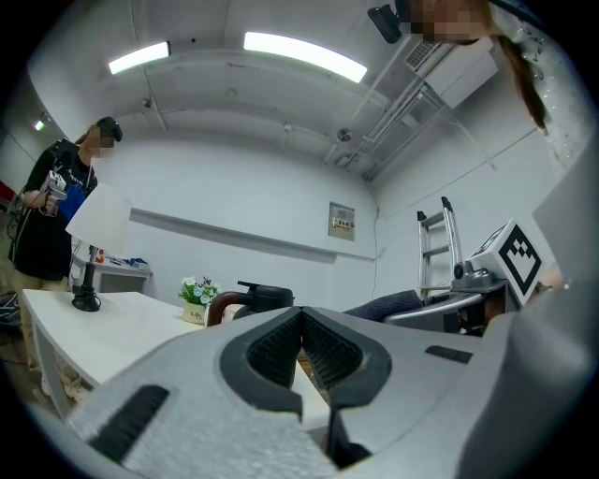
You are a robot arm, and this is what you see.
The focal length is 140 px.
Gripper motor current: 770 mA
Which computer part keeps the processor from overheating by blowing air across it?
The cooling fan

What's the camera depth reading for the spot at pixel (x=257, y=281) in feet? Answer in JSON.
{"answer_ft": 5.5}

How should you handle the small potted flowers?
Grip the pot gently rather than the blooms, and keep it upright.

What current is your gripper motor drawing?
My gripper motor is drawing 770 mA.

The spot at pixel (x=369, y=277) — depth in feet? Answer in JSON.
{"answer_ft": 6.8}

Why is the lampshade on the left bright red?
The lampshade isn't red; it's white.

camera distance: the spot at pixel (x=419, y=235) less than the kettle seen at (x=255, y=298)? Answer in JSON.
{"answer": false}

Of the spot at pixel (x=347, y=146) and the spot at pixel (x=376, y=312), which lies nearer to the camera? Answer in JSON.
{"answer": "spot at pixel (x=376, y=312)"}

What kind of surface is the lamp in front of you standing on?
A white table

